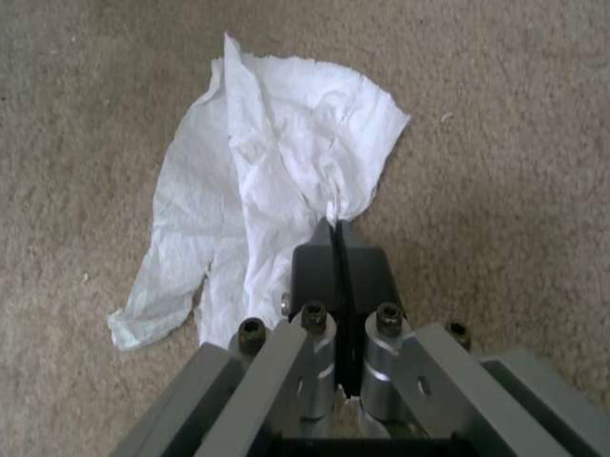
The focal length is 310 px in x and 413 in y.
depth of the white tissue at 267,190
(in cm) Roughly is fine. 13
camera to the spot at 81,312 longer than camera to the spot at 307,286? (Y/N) Y.
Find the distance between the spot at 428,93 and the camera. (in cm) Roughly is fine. 14
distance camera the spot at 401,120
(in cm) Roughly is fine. 13
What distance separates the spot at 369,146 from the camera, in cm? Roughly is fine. 13
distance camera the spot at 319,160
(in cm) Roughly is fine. 13
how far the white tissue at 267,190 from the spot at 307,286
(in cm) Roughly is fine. 4
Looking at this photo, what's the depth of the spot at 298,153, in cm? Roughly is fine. 14
